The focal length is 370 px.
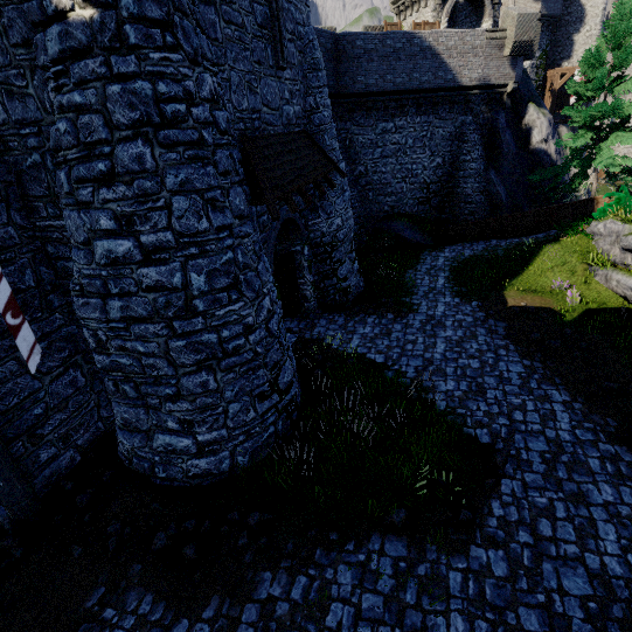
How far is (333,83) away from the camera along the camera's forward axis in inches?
713

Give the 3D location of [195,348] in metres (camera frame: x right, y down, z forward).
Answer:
(-2.25, 0.60, 7.18)

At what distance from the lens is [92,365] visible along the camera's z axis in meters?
9.34

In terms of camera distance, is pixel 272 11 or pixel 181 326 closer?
pixel 181 326

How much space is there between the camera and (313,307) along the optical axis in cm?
1436

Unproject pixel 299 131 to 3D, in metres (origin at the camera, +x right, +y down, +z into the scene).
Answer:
(-0.50, -5.89, 11.75)

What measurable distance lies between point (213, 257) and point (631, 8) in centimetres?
2203

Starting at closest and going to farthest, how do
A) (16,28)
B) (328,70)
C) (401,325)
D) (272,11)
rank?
(16,28) → (272,11) → (401,325) → (328,70)

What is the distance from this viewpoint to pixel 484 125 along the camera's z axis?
848 inches

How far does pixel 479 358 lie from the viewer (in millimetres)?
10925

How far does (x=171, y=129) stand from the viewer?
6100 millimetres

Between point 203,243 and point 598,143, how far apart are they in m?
21.5

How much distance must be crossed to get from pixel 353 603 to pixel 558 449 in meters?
5.27

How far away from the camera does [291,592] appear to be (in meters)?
6.14

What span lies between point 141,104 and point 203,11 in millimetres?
3017

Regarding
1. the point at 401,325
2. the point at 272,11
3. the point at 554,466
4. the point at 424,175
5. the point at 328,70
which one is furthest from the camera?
the point at 424,175

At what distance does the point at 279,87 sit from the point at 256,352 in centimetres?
779

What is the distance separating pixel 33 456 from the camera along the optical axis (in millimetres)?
8141

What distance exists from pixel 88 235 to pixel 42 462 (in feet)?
16.9

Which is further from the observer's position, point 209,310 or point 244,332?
point 244,332

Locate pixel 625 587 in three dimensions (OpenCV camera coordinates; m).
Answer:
(4.71, 4.11, 5.57)

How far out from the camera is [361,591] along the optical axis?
6.04 meters
